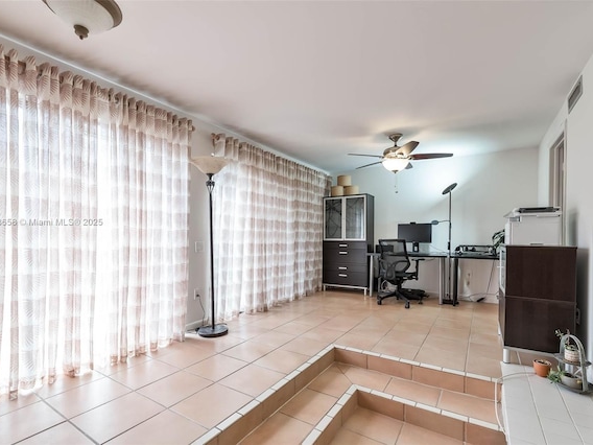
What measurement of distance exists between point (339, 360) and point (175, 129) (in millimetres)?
2836

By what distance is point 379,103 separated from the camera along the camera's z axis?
285 centimetres

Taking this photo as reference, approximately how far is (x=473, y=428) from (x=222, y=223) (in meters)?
2.99

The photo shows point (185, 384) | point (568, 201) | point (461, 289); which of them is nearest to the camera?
point (185, 384)

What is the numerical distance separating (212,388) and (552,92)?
12.4 feet

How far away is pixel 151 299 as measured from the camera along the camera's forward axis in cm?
271

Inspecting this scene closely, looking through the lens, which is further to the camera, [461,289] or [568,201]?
[461,289]

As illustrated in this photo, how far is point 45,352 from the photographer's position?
6.84ft

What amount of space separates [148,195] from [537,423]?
128 inches

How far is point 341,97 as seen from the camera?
2741mm

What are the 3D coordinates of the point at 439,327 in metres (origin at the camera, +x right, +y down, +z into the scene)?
(1.67, 1.22, 3.30)

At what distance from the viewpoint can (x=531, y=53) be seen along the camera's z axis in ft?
6.57

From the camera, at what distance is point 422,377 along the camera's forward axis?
7.59 ft

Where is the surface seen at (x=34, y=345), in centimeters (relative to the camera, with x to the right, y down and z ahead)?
(-180, 85, 202)

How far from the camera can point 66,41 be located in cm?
199

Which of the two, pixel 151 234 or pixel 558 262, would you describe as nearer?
pixel 558 262

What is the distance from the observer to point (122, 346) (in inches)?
98.3

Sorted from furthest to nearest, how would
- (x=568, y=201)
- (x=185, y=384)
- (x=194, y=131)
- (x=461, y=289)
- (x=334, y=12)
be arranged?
(x=461, y=289)
(x=194, y=131)
(x=568, y=201)
(x=185, y=384)
(x=334, y=12)

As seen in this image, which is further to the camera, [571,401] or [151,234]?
[151,234]

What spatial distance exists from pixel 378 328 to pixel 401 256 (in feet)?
4.89

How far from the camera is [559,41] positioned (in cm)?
186

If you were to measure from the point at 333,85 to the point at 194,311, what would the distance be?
277 centimetres

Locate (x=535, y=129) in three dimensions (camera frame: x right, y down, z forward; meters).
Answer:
(2.97, -1.16, 3.49)
